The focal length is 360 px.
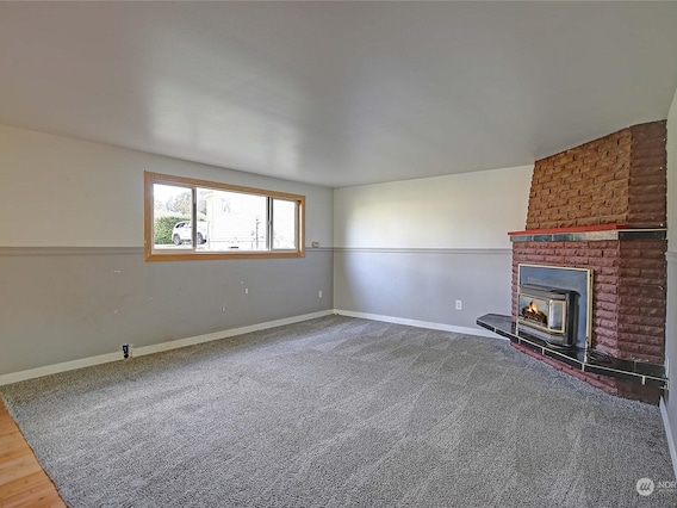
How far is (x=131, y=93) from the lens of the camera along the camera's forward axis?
253 cm

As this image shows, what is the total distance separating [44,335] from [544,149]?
213 inches

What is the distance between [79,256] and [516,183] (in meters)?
5.16

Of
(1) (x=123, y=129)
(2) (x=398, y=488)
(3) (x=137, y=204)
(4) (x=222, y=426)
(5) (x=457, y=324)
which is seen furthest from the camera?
(5) (x=457, y=324)

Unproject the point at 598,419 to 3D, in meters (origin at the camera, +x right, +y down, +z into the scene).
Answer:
(1.89, 1.19, 2.58)

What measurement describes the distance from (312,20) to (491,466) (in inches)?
99.3

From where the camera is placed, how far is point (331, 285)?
6.62 m

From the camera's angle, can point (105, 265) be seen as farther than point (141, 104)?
Yes

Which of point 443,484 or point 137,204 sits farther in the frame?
point 137,204

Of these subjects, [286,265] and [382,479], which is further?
[286,265]

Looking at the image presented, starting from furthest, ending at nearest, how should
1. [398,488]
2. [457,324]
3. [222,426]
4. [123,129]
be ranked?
1. [457,324]
2. [123,129]
3. [222,426]
4. [398,488]

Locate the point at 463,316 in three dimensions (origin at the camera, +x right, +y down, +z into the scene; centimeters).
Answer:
(180, 90, 517)

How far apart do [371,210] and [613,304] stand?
12.4 feet

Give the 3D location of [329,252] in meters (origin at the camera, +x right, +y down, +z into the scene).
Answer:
(-0.16, -0.03, 6.58)

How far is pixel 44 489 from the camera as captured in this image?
1888mm

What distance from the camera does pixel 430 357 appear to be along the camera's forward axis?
405 centimetres

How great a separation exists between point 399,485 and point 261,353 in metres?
2.62

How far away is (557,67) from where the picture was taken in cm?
209

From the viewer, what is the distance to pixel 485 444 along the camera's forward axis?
226 centimetres

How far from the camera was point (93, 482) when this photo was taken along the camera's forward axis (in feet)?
6.29

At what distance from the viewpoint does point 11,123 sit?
10.5ft

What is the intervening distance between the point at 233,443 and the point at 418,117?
275 cm

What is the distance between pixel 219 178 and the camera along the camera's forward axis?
488cm
